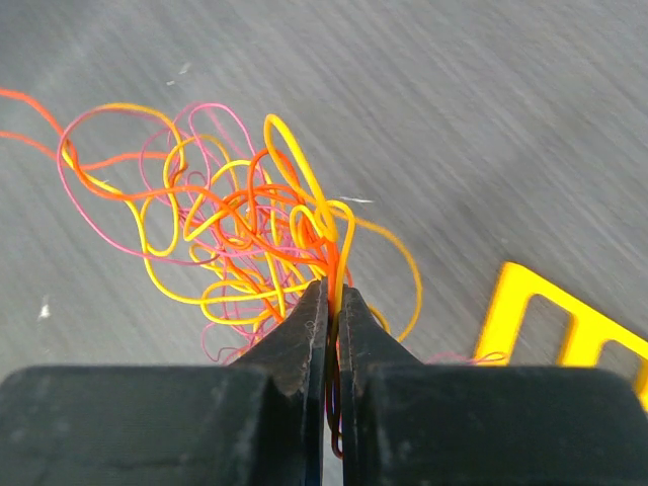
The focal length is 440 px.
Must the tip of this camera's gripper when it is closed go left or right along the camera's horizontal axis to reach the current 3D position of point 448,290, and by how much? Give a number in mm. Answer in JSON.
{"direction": "right", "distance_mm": 88}

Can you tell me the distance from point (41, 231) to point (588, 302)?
453mm

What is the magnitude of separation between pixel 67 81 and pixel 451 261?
0.370m

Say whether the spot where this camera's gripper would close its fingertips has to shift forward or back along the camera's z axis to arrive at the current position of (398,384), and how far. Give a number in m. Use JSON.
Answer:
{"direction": "back", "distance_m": 0.115}

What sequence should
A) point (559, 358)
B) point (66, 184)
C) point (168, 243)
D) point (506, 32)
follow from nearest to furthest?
point (559, 358) → point (506, 32) → point (168, 243) → point (66, 184)

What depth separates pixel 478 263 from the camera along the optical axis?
1.033 feet

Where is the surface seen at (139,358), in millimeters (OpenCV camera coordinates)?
(-155, 98, 373)

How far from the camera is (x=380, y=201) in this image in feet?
1.093

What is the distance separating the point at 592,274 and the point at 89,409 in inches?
13.21

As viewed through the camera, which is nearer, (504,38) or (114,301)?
(504,38)

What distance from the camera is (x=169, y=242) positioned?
371mm

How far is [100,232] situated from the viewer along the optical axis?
1.265ft

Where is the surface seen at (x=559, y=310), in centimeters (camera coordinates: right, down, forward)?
(16.6, 4.7, 29.9)

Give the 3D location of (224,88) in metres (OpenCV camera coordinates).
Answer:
(-0.082, -0.128, 0.367)

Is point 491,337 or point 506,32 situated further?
point 506,32

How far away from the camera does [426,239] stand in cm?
32.4

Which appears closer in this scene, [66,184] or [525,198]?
[525,198]

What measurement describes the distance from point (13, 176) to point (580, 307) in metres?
0.483

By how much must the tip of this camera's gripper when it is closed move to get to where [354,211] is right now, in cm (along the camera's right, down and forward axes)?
(2.1, -4.2, 18.8)

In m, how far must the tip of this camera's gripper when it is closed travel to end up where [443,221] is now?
0.196

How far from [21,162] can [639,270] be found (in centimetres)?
51.5

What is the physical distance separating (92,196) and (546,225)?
1.219 ft

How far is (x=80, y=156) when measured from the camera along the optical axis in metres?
0.394

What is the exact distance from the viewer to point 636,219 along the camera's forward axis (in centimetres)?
29.3

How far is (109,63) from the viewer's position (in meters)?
0.392

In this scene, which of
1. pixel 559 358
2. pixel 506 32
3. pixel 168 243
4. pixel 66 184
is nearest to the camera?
pixel 559 358

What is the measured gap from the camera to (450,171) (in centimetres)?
32.2
